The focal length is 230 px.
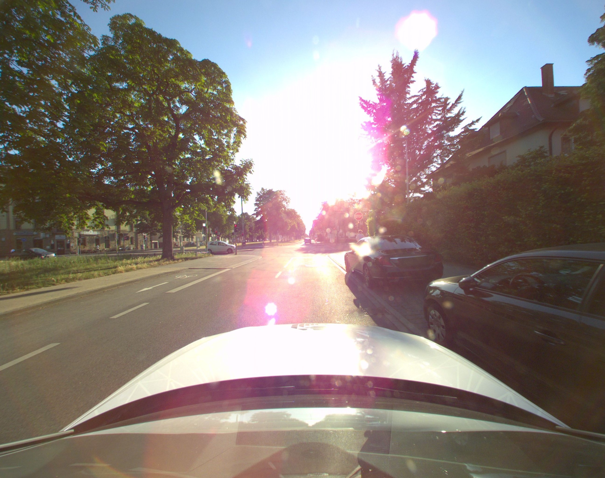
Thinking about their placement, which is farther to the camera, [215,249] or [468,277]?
[215,249]

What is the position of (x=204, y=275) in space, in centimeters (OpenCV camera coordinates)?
(-405, 149, 896)

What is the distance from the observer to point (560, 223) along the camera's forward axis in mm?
5210

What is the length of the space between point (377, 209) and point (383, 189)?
557cm

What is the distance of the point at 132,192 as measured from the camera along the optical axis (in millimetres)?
15008

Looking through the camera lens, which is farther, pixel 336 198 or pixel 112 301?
pixel 336 198

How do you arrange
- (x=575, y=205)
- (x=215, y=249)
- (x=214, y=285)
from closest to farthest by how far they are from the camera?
(x=575, y=205) < (x=214, y=285) < (x=215, y=249)

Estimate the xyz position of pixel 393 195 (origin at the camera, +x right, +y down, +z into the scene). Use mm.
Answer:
(7126, -3455, 18566)

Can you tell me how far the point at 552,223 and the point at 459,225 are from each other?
3069 millimetres

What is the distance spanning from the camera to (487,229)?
725cm

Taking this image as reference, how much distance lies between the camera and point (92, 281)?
7.51 meters

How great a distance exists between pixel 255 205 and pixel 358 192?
38986mm

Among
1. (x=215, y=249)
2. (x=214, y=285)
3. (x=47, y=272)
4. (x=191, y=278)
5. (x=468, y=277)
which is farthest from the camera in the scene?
(x=215, y=249)

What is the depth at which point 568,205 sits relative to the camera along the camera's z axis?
16.4 feet

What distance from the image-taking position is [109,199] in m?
13.6

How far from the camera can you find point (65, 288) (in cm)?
640

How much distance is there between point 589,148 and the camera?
4.96 m

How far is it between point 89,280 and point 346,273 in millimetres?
9343

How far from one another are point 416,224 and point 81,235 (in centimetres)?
6289

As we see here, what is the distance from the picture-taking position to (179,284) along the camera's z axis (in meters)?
7.21

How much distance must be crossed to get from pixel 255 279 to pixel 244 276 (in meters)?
0.79

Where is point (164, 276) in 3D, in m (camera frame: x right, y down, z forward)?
(-5.62, 1.51, 8.92)
